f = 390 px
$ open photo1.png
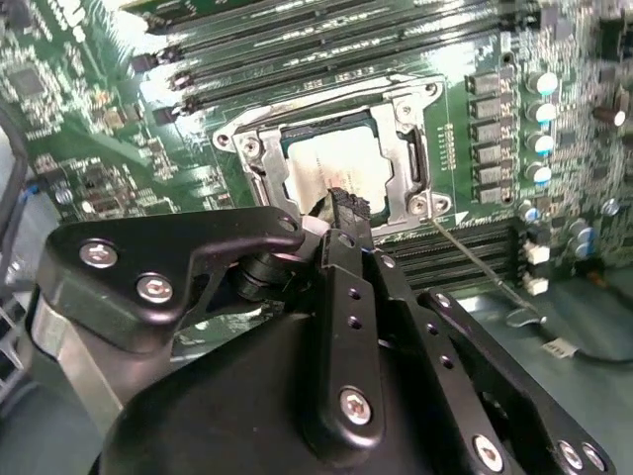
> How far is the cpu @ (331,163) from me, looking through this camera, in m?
0.176
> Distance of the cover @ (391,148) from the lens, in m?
0.173
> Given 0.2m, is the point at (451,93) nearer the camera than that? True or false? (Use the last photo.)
True
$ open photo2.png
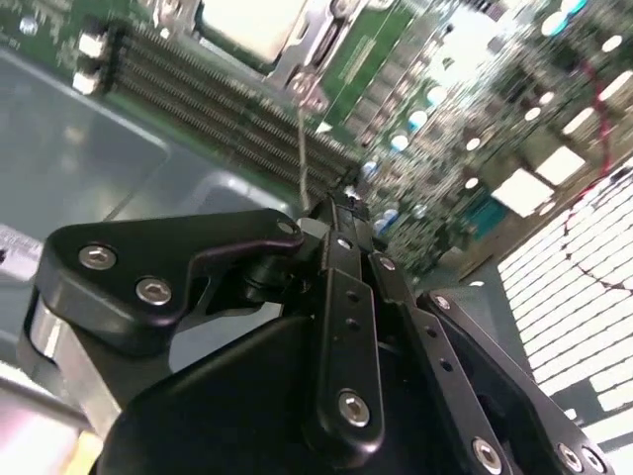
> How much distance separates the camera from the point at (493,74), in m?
0.180
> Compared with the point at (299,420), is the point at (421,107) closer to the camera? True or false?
False
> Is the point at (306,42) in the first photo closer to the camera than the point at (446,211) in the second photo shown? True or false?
True
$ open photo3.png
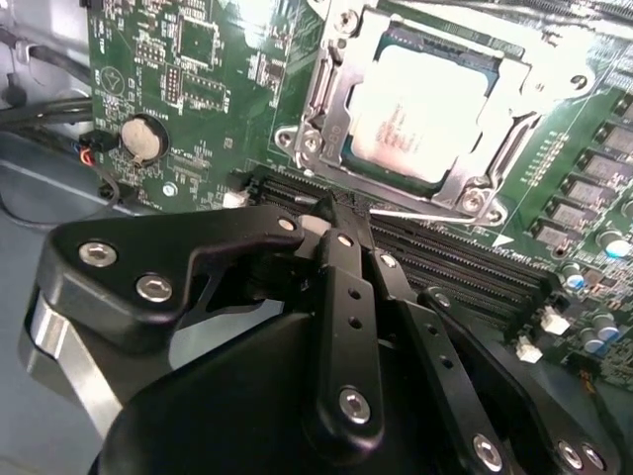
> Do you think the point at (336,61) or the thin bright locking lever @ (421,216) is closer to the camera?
point at (336,61)
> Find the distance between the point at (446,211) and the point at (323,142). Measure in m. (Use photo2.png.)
0.081
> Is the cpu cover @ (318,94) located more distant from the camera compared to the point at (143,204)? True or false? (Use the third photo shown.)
False
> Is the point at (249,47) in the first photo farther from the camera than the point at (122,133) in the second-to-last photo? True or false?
False
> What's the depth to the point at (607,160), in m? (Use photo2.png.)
0.164
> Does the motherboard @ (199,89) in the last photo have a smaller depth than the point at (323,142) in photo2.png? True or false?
True
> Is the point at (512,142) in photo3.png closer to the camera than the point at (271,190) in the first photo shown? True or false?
True
